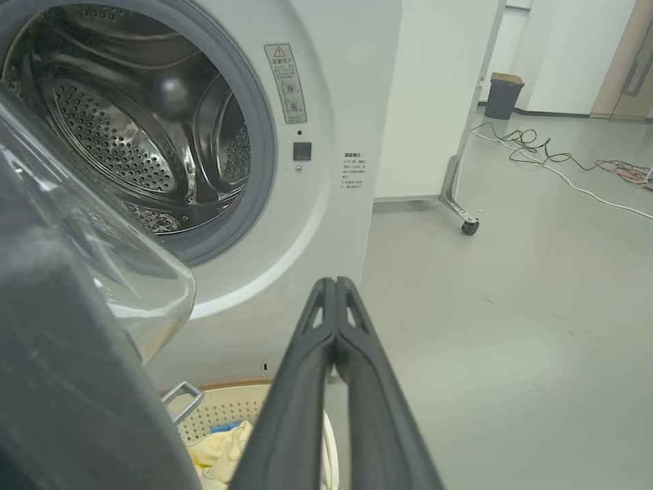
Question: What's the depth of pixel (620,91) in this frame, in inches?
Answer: About 111.4 in.

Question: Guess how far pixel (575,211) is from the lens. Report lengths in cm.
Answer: The depth is 137.5 cm.

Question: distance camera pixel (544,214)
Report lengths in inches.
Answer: The camera is 52.3 in from pixel (544,214).

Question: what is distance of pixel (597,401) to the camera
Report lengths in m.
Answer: Depth: 0.655 m.

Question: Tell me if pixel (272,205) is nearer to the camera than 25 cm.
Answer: No.

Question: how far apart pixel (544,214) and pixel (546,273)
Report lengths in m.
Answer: ~0.444 m

